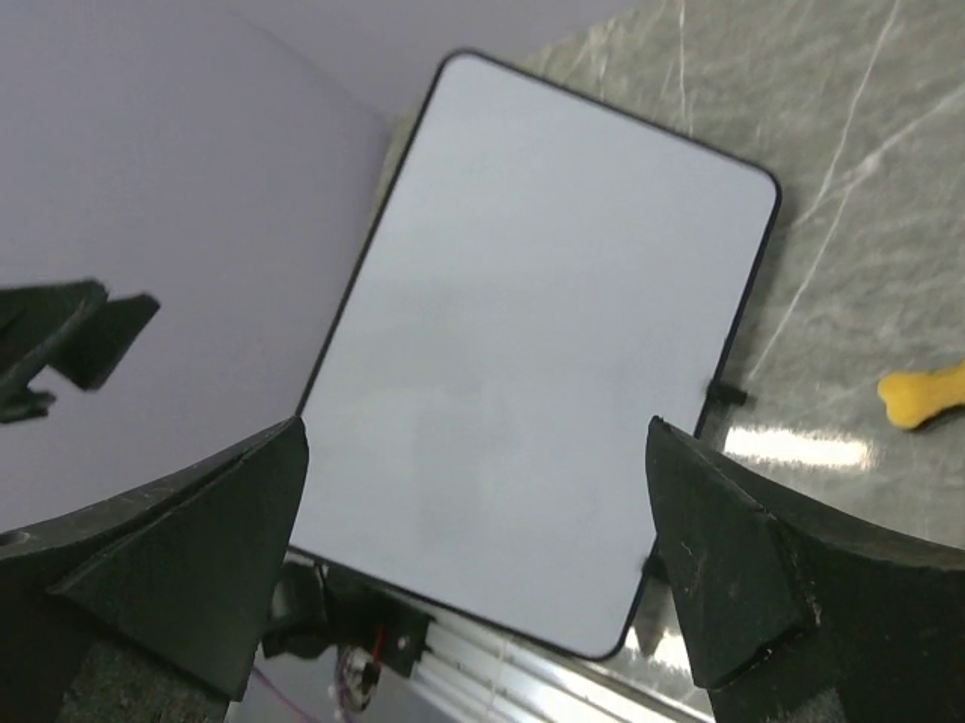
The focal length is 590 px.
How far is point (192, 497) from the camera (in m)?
0.093
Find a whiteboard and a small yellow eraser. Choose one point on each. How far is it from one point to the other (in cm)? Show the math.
Whiteboard: at (548, 292), depth ~ 45.8 cm
Small yellow eraser: at (912, 395), depth ~ 37.8 cm
Difference across the image ~ 24.1 cm
Depth difference = 45.8 - 37.8 = 8.0 cm
Total distance = sqrt(difference across the image**2 + depth difference**2) = sqrt(24.1**2 + 8.0**2) = 25.4 cm
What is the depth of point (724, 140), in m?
0.552
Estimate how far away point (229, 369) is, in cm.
86.0
